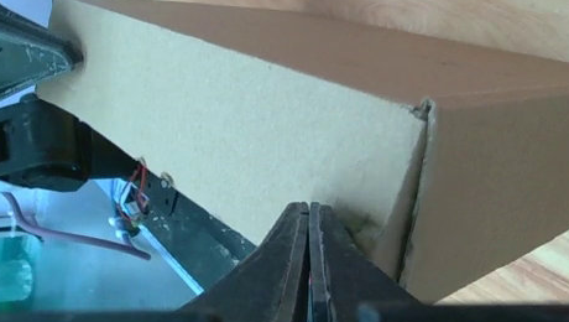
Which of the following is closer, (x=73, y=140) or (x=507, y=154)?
(x=507, y=154)

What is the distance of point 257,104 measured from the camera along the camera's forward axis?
166 millimetres

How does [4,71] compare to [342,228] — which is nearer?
[342,228]

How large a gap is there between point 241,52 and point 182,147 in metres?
0.048

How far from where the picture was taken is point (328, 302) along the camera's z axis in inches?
3.06

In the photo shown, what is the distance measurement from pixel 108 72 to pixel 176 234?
1.068 feet

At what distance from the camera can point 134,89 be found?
233mm

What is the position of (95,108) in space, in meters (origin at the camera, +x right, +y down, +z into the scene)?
(-0.092, -0.026, 0.265)

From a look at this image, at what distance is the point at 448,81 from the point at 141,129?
130 mm

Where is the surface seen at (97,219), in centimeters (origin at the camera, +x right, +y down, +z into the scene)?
(-24.2, 7.6, 70.3)

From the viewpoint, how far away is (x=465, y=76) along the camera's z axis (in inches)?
6.75

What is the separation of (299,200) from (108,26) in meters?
0.154

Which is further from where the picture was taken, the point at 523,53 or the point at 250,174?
the point at 523,53

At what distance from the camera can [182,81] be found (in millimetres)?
201

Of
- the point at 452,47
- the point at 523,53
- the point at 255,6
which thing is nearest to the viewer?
the point at 452,47

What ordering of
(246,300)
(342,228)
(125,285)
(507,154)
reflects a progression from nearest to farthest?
(246,300) → (342,228) → (507,154) → (125,285)

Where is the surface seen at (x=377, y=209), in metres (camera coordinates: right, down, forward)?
(0.023, 0.012, 0.128)

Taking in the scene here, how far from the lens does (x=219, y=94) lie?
0.598 feet

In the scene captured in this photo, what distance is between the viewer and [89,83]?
0.270 metres

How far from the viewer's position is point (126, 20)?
0.238m

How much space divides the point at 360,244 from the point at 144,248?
0.516 m

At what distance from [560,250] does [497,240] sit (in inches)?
5.40

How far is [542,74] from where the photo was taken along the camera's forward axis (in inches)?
7.87
